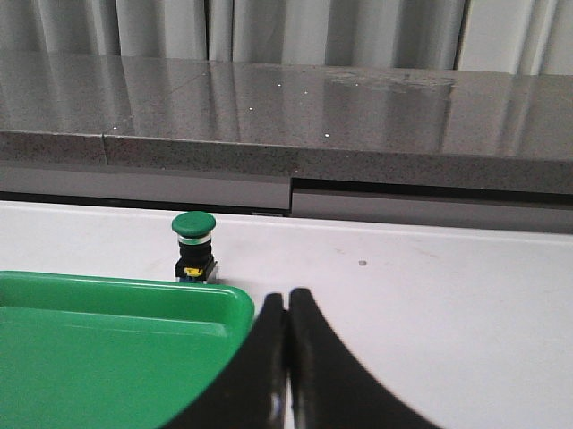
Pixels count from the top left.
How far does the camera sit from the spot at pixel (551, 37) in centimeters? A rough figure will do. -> Approximately 96 centimetres.
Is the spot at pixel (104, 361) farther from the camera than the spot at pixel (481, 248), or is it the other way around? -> The spot at pixel (481, 248).
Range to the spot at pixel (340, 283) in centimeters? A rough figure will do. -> Approximately 44 centimetres.
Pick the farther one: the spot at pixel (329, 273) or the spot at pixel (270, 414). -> The spot at pixel (329, 273).
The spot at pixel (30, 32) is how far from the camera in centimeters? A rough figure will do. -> Approximately 106 centimetres.
